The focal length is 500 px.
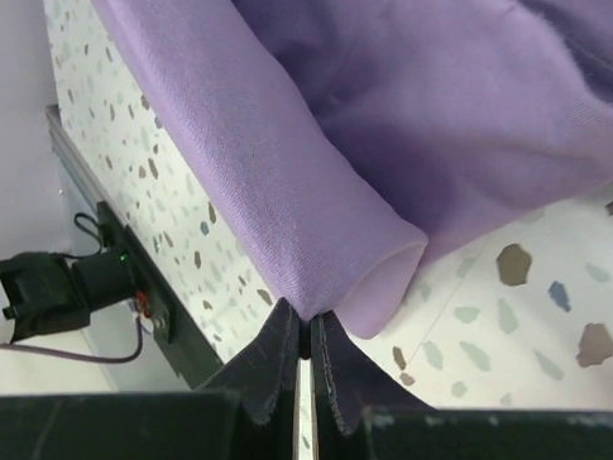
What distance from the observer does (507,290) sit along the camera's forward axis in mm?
201

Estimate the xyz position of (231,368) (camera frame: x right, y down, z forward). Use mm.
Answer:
(-13, 25, 89)

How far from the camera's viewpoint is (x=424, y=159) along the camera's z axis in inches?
8.17

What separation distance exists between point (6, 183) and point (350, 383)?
817 millimetres

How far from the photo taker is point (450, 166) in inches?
7.82

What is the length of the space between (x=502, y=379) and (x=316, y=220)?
133mm

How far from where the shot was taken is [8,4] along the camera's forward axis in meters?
0.597

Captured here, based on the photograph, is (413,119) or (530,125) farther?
(413,119)

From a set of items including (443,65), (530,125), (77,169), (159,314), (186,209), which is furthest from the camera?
(77,169)

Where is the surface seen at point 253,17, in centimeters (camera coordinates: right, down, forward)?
(-2.8, -11.1, 26.2)

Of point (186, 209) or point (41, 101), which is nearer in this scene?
point (186, 209)

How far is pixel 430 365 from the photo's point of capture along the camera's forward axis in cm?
25.1

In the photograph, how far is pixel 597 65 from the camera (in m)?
0.150

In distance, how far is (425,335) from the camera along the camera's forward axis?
0.247 m

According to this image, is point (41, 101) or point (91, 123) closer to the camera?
point (91, 123)

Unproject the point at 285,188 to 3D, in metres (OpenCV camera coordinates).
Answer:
(-0.006, -0.012, 0.143)

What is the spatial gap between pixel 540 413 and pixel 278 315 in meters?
0.093

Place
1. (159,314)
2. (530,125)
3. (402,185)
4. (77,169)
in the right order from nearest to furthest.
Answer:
(530,125) < (402,185) < (159,314) < (77,169)

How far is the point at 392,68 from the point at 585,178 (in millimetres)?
91

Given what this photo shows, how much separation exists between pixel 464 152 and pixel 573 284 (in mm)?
63

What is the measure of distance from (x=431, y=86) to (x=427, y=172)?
35mm

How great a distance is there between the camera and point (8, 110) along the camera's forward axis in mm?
680

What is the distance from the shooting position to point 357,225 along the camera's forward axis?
5.65 inches
